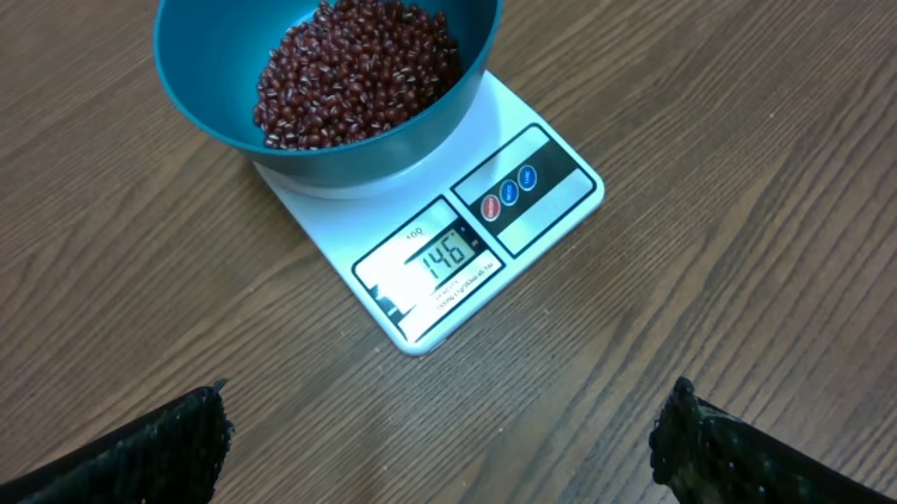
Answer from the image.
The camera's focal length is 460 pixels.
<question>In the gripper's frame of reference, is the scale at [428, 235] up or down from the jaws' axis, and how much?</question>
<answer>Go 3.2 centimeters down.</answer>
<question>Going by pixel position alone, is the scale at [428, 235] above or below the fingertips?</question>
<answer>The scale at [428, 235] appears above the fingertips in the picture.</answer>
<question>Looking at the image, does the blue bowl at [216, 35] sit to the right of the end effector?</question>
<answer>no</answer>
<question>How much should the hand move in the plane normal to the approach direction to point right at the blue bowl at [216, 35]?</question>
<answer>Shift 12.9 centimeters left and 7.1 centimeters up.</answer>
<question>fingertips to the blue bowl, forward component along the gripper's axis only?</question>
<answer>20.5 centimeters more.</answer>
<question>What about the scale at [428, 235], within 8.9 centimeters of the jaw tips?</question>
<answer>no</answer>
